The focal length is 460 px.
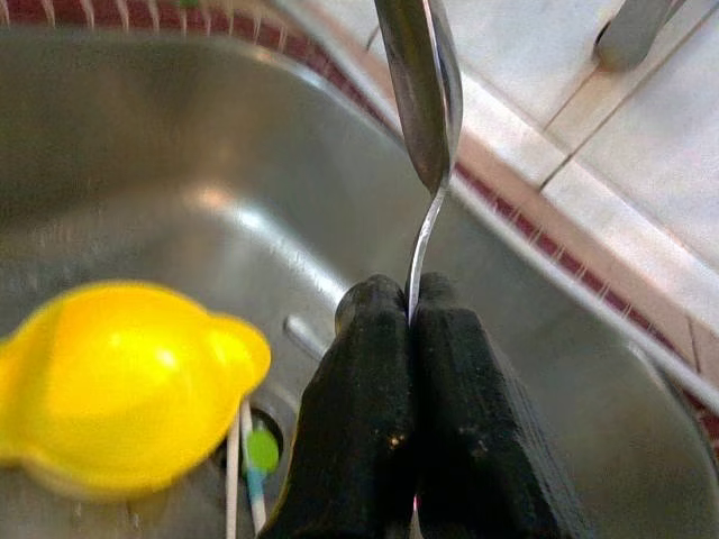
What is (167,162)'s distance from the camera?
32.3 centimetres

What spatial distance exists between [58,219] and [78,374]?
4.22 inches

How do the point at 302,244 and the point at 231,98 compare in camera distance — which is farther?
the point at 302,244

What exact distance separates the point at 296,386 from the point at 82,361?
13.3 centimetres

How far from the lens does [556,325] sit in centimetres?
30.2

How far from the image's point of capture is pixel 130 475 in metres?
0.210

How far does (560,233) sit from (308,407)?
1.008ft

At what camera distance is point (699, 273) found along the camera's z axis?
1.098 ft

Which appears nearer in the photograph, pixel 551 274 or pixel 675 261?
pixel 551 274

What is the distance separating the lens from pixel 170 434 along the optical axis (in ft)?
0.760

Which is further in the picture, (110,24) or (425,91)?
(110,24)

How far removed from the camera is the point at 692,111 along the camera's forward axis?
30.1 cm

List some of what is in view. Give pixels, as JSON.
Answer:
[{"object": "steel spoon", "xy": [418, 101]}]

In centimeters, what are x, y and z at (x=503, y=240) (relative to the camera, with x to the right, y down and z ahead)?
(9.5, -1.5, 29.8)

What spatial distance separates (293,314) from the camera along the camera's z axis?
353mm

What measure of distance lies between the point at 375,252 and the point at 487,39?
0.597 ft

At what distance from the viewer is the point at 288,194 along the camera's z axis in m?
0.363

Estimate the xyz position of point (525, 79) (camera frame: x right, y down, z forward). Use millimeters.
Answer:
(125, -139, 338)
